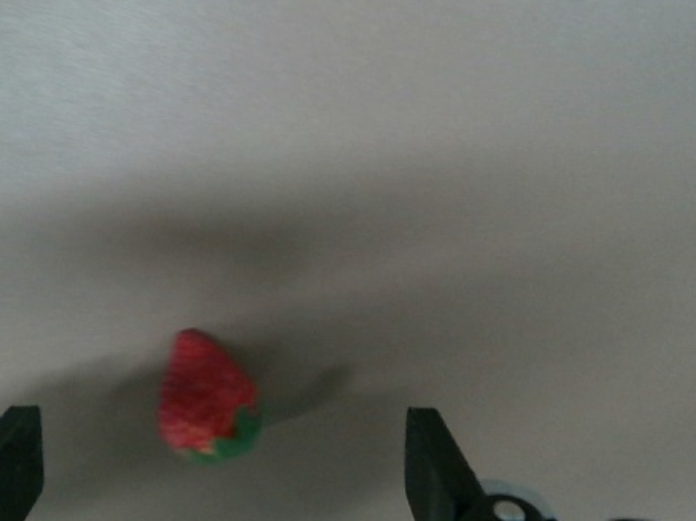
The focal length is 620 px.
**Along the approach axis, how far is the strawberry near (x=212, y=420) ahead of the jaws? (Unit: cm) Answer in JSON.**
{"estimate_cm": 1.0}

